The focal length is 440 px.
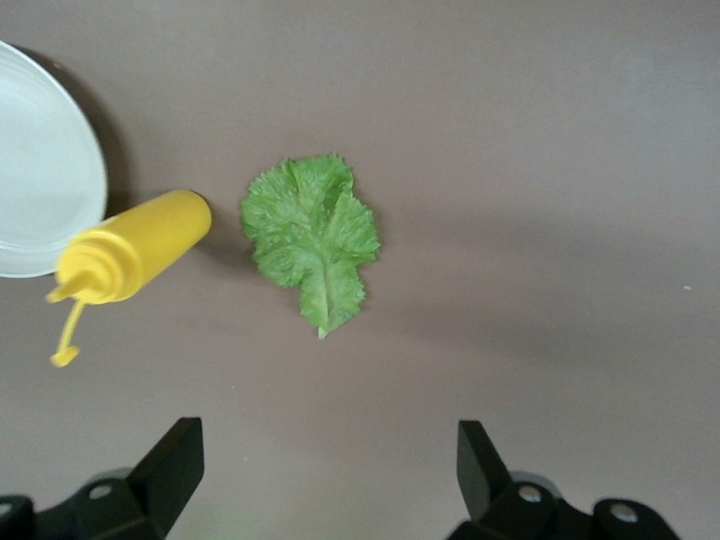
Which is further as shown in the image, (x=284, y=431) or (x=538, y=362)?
(x=284, y=431)

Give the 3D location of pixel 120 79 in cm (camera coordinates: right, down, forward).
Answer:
(-19.8, -15.8, 35.3)

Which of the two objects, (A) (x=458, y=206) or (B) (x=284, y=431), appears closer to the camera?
(A) (x=458, y=206)

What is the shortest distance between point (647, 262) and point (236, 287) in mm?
385

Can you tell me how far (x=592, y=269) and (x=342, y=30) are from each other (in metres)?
0.303

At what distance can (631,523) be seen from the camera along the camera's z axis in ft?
0.301

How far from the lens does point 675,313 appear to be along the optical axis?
16.45 inches

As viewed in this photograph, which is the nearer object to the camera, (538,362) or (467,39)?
(467,39)

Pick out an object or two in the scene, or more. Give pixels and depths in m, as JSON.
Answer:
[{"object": "lettuce", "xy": [312, 236], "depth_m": 0.379}]

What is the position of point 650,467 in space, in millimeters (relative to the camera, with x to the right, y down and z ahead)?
(324, 220, 484)

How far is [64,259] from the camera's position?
247 millimetres

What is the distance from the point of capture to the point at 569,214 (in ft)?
1.265

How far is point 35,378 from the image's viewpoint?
458 mm

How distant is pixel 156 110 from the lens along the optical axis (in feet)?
1.184

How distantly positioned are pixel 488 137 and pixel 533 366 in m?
0.232

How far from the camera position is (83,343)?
442mm

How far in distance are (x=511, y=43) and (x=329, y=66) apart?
0.474ft

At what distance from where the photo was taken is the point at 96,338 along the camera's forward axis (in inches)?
17.32
